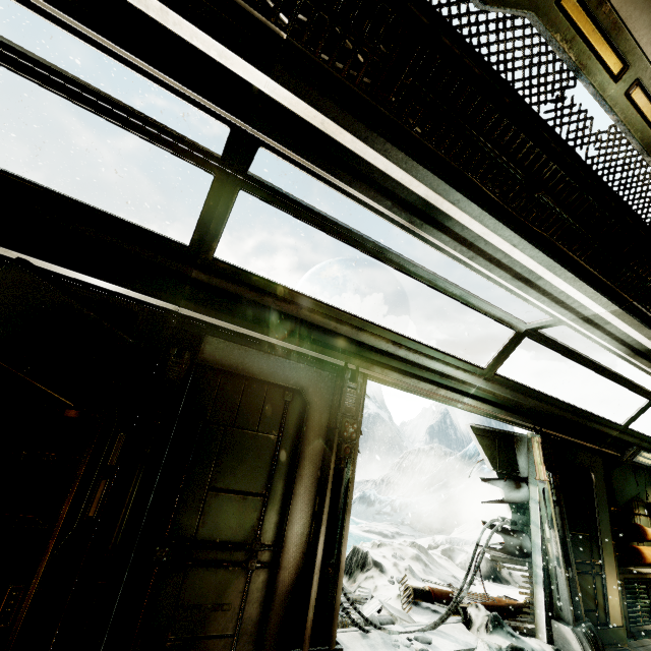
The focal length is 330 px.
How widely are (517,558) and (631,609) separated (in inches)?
98.3

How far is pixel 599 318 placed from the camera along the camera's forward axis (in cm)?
336

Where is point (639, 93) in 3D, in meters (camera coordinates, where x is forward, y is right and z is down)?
(1.97, 1.90, -1.41)

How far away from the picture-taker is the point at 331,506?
2.95 meters

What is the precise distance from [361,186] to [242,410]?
2.11 m

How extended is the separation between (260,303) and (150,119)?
1.51m

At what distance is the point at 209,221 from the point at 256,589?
2.99 metres

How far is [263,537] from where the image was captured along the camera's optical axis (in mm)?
2783

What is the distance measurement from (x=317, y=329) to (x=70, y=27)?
251 centimetres

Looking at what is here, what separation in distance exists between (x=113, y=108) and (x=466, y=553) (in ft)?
37.2

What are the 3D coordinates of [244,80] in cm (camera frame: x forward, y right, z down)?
(175, -44, -132)

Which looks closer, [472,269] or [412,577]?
[472,269]

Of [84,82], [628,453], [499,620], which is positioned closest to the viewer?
[84,82]

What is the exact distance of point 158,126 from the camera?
6.97 feet

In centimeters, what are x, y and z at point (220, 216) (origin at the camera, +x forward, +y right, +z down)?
(251, -81, -84)

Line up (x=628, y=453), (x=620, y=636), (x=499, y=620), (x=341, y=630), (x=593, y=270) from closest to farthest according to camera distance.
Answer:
(x=593, y=270) < (x=341, y=630) < (x=499, y=620) < (x=620, y=636) < (x=628, y=453)

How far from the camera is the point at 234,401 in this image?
9.59 ft

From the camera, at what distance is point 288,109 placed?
73.0 inches

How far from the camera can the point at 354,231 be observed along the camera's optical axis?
276 cm

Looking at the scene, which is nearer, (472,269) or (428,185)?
(428,185)

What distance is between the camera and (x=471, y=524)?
15.5 metres

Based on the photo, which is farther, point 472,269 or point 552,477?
point 552,477

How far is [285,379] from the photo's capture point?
318 cm
